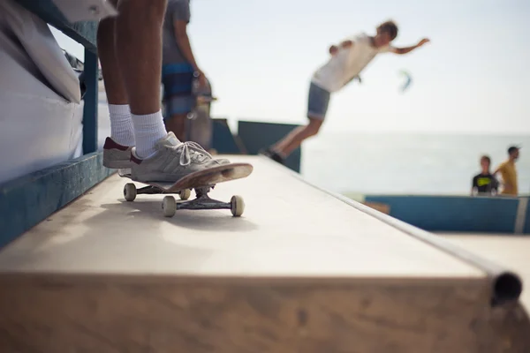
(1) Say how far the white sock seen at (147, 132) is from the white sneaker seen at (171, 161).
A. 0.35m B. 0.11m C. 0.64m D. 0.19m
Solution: B
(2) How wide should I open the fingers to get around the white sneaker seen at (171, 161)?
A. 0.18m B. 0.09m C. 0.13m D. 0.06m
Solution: C
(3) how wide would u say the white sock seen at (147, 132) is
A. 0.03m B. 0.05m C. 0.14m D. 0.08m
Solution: D
